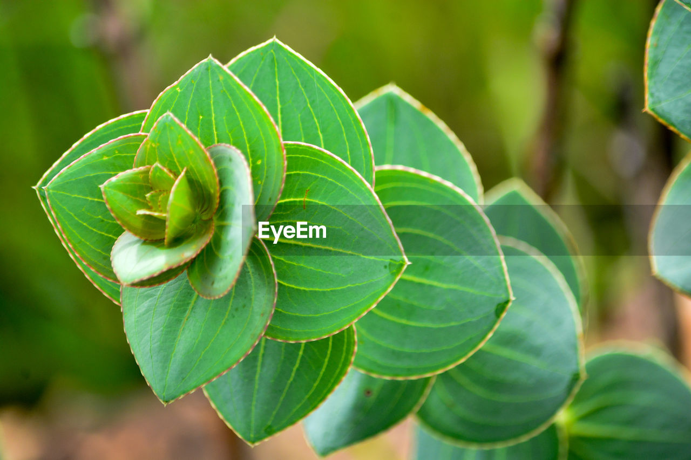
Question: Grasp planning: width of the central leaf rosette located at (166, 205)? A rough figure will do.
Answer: I'd put it at 3 centimetres.

